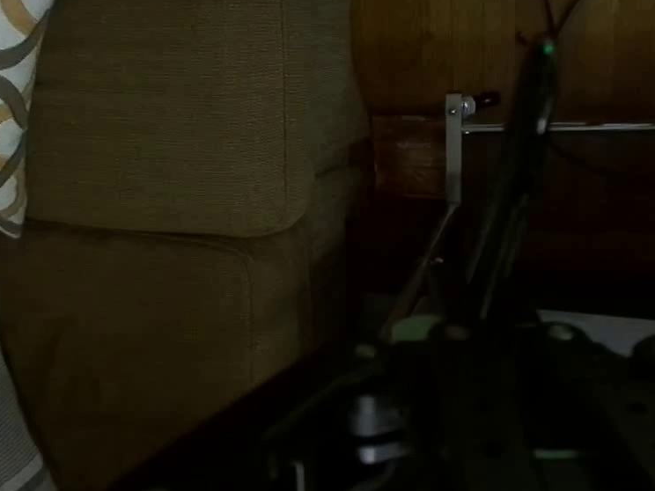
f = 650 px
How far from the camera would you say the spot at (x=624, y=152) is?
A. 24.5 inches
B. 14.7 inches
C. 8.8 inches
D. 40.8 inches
D. 40.8 inches
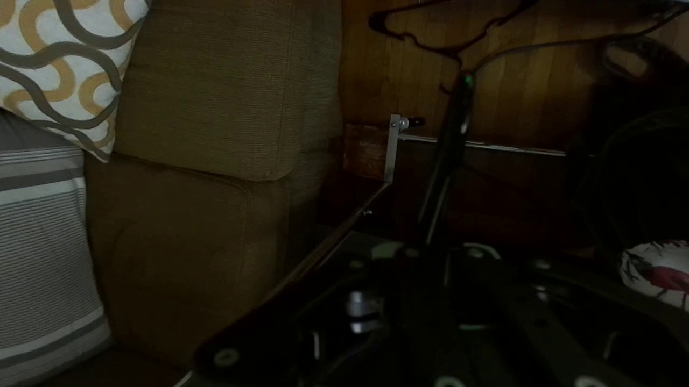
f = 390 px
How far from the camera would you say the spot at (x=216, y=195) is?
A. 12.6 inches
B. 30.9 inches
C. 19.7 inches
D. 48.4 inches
B. 30.9 inches
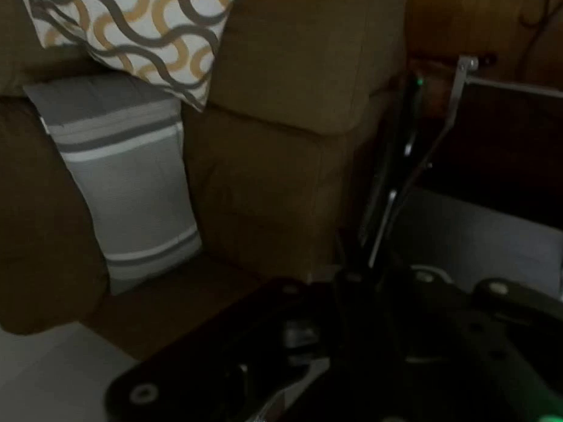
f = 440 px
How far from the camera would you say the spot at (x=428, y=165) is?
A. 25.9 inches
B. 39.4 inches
B. 39.4 inches
